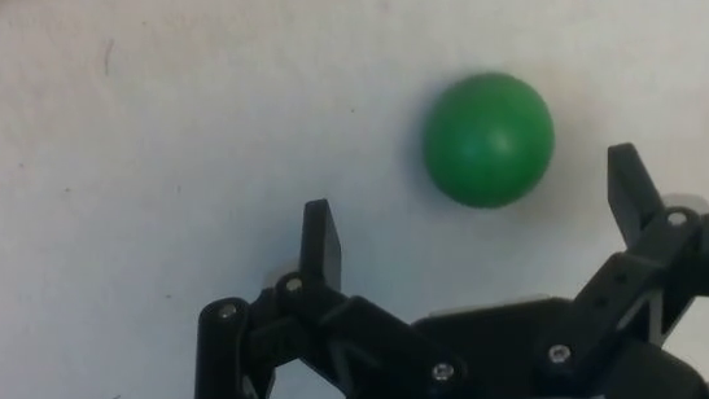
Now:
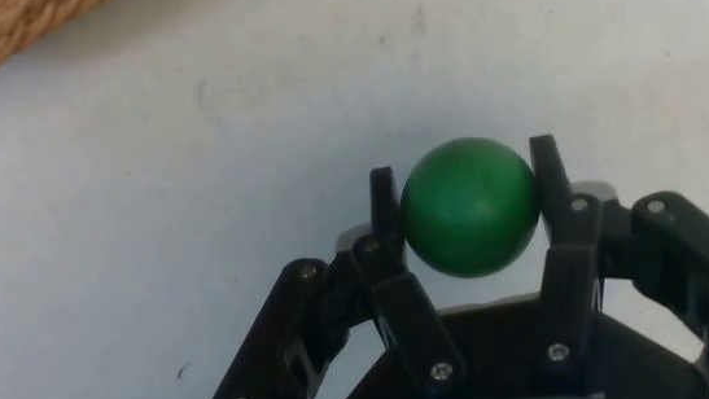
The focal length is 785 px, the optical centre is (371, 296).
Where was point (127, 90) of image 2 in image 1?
[9, 56]
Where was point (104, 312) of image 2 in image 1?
[6, 341]
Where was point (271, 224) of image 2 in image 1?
[209, 226]
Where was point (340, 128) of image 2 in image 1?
[291, 101]
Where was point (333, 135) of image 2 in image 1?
[283, 110]
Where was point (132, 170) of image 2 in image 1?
[25, 162]
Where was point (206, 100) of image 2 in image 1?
[114, 67]
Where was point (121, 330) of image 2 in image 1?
[29, 362]
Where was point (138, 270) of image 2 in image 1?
[43, 287]
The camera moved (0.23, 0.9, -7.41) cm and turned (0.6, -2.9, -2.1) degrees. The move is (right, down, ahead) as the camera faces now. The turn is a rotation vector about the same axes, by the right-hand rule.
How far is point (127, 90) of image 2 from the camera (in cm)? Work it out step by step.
Same point in image 1: (9, 56)
Lens distortion: small
Without the rotation = (9, 56) rotated by (-0.6, 2.9, 2.1) degrees = (66, 58)
Shift in x = 66 − 127 = -61 px
Pixels from centre = 66 − 371 = -305 px
Depth = (focal length × move right − pixels from centre × move ahead) ÷ shift = (785 × 0.23 − (-305) × (-7.41)) ÷ (-61) = (180.55 − 2260.05) ÷ (-61) = -2079.5 ÷ (-61) = 34.1 cm
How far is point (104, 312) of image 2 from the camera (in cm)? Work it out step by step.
Same point in image 1: (6, 341)
Lens distortion: small
Without the rotation = (6, 341) rotated by (-0.6, 2.9, 2.1) degrees = (52, 336)
Shift in x = 52 − 104 = -52 px
Pixels from centre = 52 − 371 = -319 px
Depth = (focal length × move right − pixels from centre × move ahead) ÷ shift = (785 × 0.23 − (-319) × (-7.41)) ÷ (-52) = (180.55 − 2363.79) ÷ (-52) = -2183.24 ÷ (-52) = 42.0 cm
